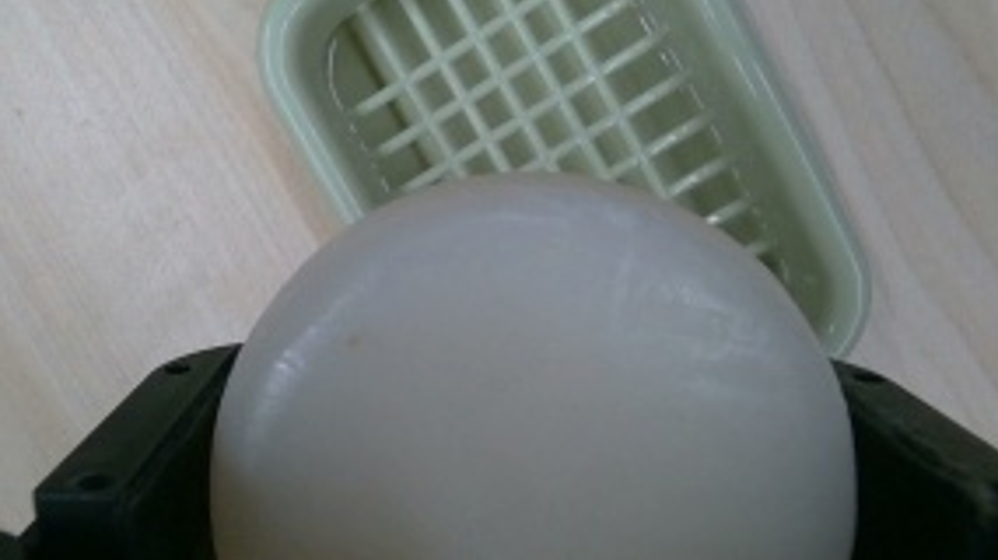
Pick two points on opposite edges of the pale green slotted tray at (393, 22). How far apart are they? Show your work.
Actual size ≈ 10.8 cm
Edge pixels: (273, 0), (812, 151)
Apparent size = √((812 - 273)² + (151 - 0)²) = 560 px
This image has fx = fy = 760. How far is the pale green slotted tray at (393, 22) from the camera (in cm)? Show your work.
Distance from the camera = focal length × actual size / apparent size = 760 × 10.8 / 560 = 14.7 cm
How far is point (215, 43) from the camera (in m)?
0.178
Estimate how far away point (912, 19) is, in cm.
16.7
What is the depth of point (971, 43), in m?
0.167
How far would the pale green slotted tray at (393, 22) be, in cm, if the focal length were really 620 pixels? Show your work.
Distance from the camera = focal length × actual size / apparent size = 620 × 10.8 / 560 = 12.0 cm
